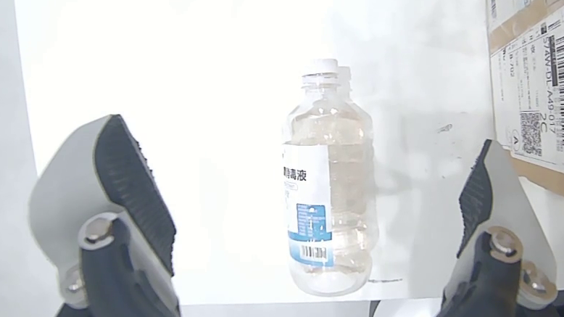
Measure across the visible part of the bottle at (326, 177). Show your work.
Physical size ~ 7.3 cm
Edges: (284, 180), (372, 174)
Size in pixels = sqrt((372 - 284)**2 + (180 - 174)**2) = 88 px
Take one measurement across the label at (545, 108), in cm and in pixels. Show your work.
Physical size ~ 8.1 cm
Edges: (539, 22), (550, 168)
Size in pixels = sqrt((550 - 539)**2 + (168 - 22)**2) = 146 px
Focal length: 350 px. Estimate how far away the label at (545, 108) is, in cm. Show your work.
Distance from the camera = focal length * physical size / size in pixels = 350 * 8.1 / 146 = 19.4 cm
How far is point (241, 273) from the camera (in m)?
0.337
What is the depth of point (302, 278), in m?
0.263
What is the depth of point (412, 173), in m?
0.303
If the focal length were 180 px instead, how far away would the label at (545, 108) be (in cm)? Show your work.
Distance from the camera = focal length * physical size / size in pixels = 180 * 8.1 / 146 = 10.0 cm
